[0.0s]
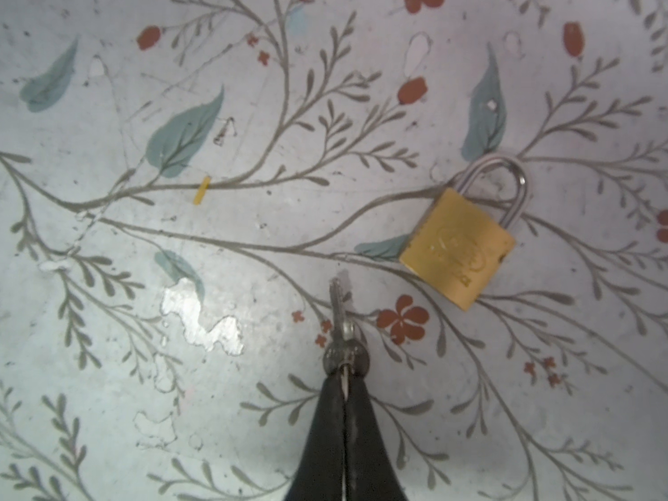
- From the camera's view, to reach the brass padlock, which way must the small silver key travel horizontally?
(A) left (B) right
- B
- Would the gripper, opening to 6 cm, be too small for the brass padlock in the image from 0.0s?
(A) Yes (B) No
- B
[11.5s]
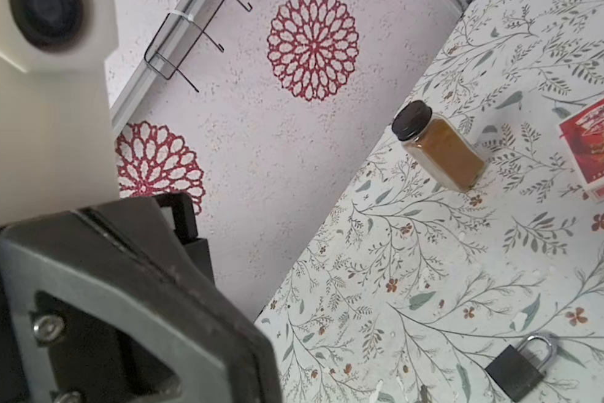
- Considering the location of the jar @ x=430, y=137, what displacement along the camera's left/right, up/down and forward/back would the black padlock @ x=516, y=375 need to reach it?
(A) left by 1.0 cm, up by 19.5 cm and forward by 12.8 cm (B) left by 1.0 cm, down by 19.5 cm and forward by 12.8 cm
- A
